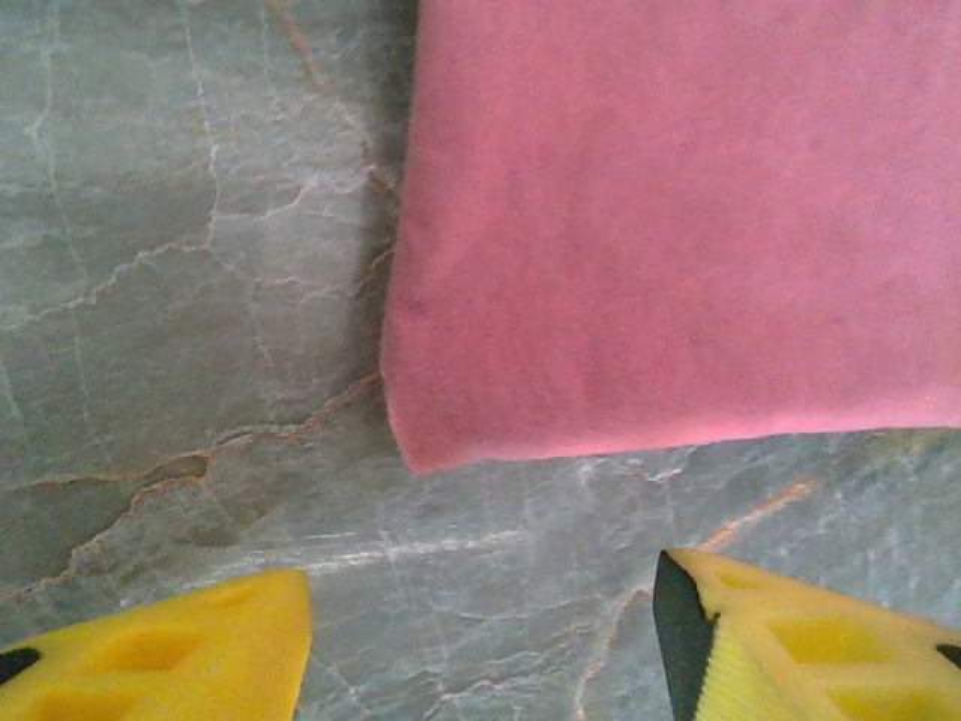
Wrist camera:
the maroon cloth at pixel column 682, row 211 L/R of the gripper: right
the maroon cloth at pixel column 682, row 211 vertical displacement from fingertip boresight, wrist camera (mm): up: 45
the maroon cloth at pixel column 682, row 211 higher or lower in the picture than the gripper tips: higher
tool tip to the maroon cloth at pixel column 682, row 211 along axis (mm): 64
